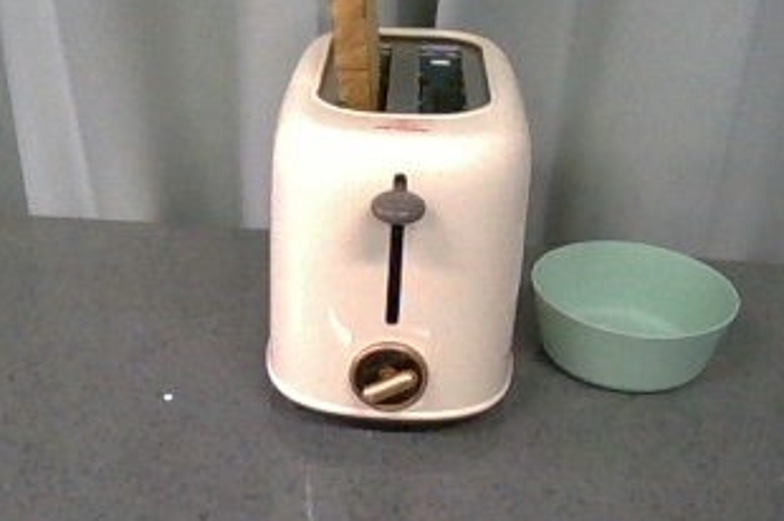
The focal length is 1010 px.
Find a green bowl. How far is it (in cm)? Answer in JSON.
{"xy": [643, 299], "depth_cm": 65.1}
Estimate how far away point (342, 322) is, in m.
0.499
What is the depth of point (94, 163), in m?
0.747
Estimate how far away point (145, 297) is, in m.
0.682
